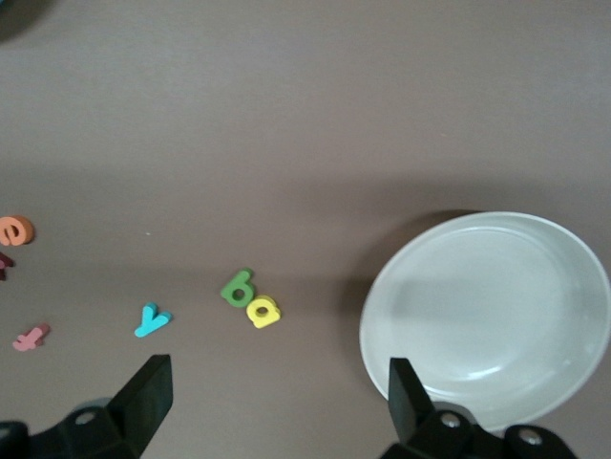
How much farther forward along the approach axis is the beige plate near 487,316 than the fingertips?
(A) 88 millimeters
(B) 53 millimeters
(C) 146 millimeters
(D) 32 millimeters
(C)
Which way should I jog the tool to line it up with the beige plate near 487,316, left or right?
(A) right
(B) left
(A)
